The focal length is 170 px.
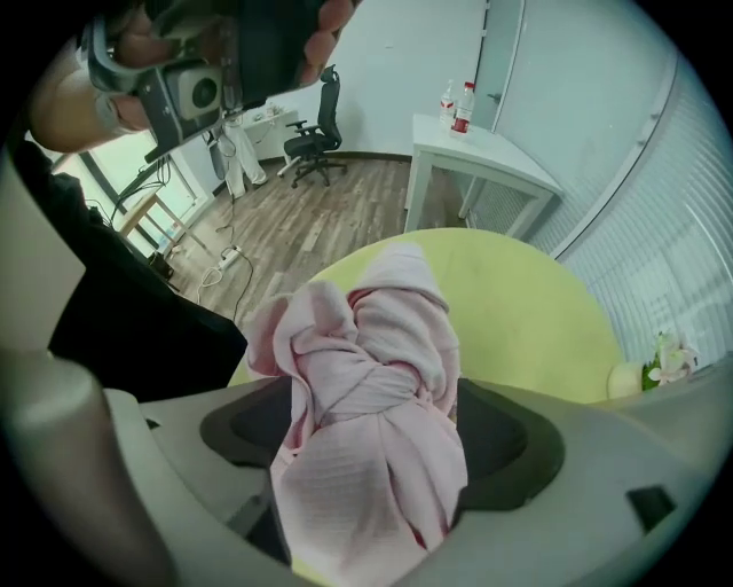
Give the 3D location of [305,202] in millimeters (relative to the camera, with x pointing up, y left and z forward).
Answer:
(883, 604, 1504)

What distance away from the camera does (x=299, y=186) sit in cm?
167.6

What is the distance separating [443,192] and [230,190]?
2442 mm

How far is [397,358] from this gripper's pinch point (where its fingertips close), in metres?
0.043

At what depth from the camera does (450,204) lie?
1441 millimetres

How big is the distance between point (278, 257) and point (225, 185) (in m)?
2.040

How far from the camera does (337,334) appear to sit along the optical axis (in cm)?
14.0

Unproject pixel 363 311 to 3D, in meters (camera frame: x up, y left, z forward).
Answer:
(-0.015, 0.004, 0.153)

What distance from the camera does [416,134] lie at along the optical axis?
18.23 inches

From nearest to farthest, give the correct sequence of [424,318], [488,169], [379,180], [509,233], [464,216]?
[424,318]
[488,169]
[509,233]
[464,216]
[379,180]

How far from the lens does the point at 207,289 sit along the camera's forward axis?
1061 mm

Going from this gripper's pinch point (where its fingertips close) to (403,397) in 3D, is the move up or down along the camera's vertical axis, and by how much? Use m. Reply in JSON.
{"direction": "down", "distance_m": 0.028}

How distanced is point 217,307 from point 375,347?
53.83 inches

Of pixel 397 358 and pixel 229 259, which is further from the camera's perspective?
pixel 229 259

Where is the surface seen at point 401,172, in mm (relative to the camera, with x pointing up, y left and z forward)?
(1423, -391, 1771)

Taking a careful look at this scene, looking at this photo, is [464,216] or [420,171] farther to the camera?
[464,216]

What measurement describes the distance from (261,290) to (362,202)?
112.8cm

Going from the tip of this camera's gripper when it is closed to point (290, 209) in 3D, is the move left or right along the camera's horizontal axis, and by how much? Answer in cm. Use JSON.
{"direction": "left", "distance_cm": 72.6}

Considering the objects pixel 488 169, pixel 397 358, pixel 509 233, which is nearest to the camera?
pixel 397 358

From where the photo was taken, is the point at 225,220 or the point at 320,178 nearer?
the point at 225,220

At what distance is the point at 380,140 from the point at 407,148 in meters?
0.348

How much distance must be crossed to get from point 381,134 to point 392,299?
2518 millimetres

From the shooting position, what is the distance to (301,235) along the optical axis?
127.9 cm

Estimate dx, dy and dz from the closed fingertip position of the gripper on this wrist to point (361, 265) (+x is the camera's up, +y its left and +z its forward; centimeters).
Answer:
(9.4, 0.3, 14.1)

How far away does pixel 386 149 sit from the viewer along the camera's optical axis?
185.6cm

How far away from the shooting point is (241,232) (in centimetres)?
134.6

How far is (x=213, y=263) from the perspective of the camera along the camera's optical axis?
3.876 feet
